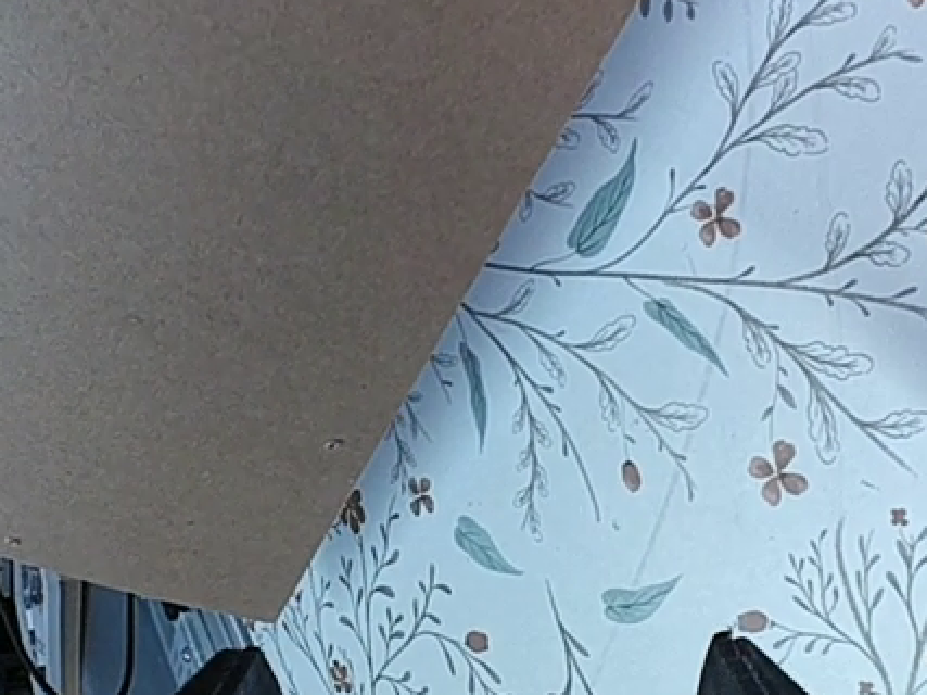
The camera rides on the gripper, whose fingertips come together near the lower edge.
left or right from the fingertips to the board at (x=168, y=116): left
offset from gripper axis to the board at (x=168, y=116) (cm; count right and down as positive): -6.7, -6.1
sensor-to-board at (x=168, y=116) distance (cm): 14.9
